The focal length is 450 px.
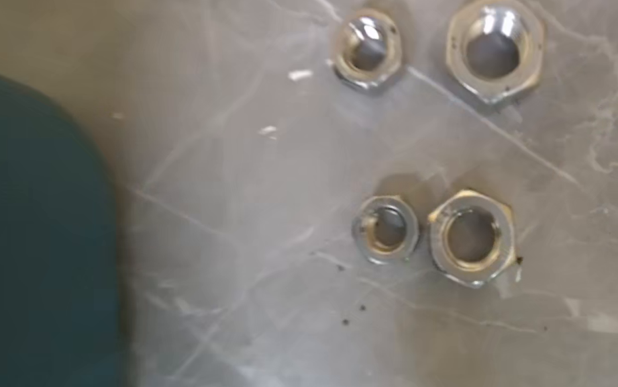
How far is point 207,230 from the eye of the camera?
0.140 m

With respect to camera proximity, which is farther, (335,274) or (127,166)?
(127,166)

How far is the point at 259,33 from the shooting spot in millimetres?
138

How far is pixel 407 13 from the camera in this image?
12.5cm

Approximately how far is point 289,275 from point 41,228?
5.9 cm

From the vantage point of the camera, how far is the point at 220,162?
140 millimetres

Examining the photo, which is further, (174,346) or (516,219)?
(174,346)

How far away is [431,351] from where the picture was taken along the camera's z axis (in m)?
0.119

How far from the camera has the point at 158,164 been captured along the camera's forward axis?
0.146 metres

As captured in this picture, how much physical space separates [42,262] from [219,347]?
50 mm

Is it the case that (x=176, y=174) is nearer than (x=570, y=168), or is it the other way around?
(x=570, y=168)

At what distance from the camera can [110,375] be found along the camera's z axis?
0.132m

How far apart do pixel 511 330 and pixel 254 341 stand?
0.072 meters

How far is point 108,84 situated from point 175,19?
28 mm

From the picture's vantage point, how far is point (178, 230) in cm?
14.3

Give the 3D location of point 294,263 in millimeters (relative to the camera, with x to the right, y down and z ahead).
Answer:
(-3, 19, 132)

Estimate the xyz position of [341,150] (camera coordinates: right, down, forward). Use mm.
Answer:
(11, -11, 129)

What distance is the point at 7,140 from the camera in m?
0.110

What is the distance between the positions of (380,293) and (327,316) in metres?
0.016

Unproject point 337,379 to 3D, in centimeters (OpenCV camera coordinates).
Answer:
(0.9, 4.9, 12.7)
